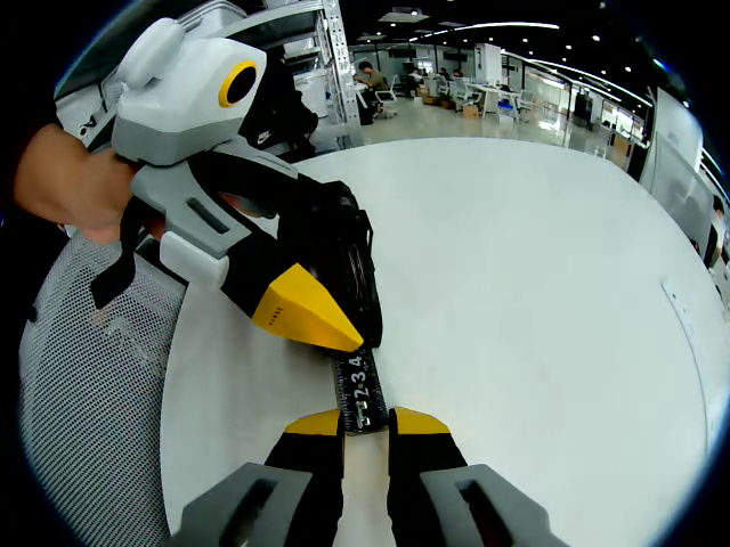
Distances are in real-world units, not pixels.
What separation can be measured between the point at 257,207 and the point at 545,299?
0.770 feet

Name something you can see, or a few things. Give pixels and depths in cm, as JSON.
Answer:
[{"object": "tape measure", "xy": [332, 252], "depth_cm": 13.4}]

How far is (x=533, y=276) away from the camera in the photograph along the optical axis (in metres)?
0.16

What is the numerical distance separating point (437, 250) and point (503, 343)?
0.09m

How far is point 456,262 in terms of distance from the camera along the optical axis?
182 millimetres

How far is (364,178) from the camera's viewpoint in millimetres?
307

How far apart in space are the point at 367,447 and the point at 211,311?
0.578 feet

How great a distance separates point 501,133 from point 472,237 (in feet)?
11.26

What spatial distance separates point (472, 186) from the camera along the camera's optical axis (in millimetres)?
257

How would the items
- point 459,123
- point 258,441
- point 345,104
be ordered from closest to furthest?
1. point 258,441
2. point 345,104
3. point 459,123

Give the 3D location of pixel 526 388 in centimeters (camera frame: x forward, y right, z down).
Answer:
(11.6, 9.7, 6.0)

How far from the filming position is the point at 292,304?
0.10m

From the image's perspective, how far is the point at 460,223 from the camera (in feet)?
0.69

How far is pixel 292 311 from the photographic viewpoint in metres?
0.10

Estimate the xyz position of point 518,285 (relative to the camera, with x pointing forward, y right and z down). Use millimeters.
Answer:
(160, 115, -3)

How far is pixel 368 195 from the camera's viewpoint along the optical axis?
0.877ft

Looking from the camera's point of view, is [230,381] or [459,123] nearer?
[230,381]
